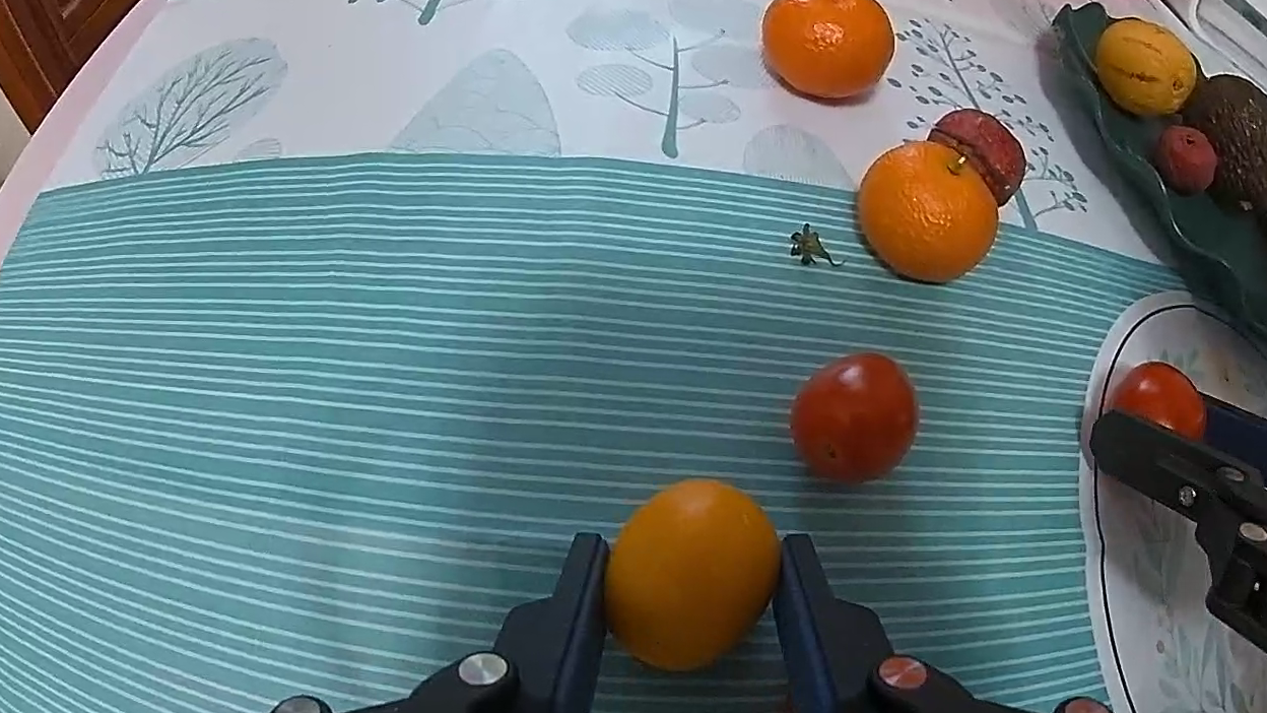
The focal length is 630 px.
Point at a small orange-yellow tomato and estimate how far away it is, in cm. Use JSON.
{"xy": [690, 573], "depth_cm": 10.0}
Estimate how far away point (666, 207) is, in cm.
16.9
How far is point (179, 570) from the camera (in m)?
0.111
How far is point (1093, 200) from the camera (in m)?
0.205
